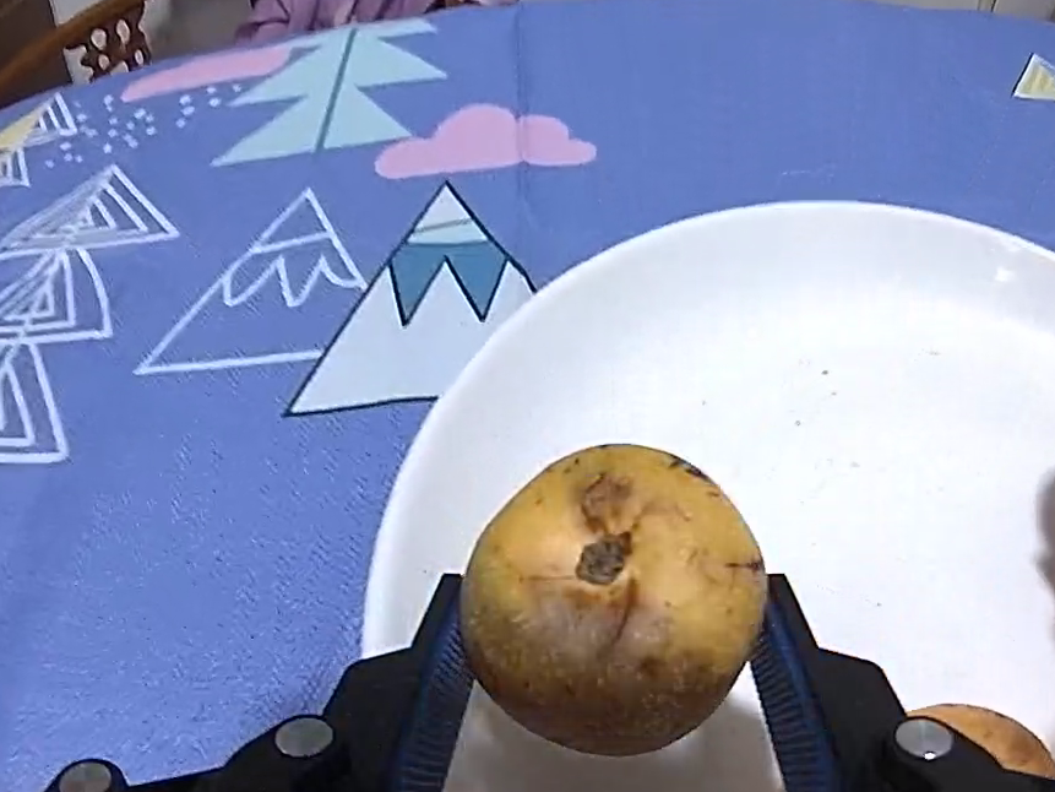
To reach the round tan fruit at pixel <612, 600>, the white plate at pixel <912, 395> would have to move horizontally in the image, toward the left.
Pushing the white plate at pixel <912, 395> to the round tan fruit at pixel <612, 600> moves it, in depth from the camera, closer
In image terms, the vertical direction the white plate at pixel <912, 395> must move to reach the round tan fruit at pixel <612, 600> is down.
